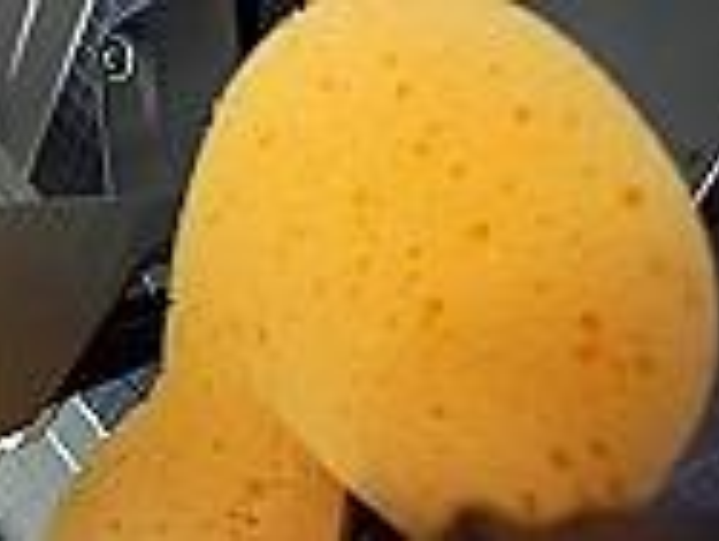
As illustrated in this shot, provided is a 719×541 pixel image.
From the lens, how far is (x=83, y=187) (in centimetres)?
98.7

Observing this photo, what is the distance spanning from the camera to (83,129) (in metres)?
0.97

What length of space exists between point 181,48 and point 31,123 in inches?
24.48

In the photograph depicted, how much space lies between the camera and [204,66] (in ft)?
1.78

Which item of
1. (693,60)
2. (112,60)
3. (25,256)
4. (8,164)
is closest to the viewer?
(25,256)

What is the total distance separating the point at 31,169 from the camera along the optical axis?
1.03 meters

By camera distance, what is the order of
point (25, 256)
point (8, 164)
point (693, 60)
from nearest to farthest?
1. point (25, 256)
2. point (693, 60)
3. point (8, 164)

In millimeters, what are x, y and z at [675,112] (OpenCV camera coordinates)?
(220, -111, 372)

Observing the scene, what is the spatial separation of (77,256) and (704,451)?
73.2 cm

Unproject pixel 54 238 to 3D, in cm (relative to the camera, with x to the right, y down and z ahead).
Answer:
(-10.4, -1.1, 16.3)

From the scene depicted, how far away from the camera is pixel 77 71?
95.3 cm

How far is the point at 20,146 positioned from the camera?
966mm

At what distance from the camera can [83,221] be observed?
174 millimetres

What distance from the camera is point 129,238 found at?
192 mm

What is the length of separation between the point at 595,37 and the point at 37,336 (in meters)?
0.41

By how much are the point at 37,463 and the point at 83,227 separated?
94.8 centimetres

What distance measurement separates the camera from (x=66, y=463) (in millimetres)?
911

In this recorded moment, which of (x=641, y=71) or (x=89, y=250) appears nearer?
(x=89, y=250)

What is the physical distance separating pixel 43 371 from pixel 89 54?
979mm

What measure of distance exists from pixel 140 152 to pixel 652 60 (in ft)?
1.72

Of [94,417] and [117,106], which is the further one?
[94,417]

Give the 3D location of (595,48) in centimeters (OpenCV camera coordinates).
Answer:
(17.2, -16.3, 38.5)

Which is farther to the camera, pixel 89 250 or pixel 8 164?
pixel 8 164
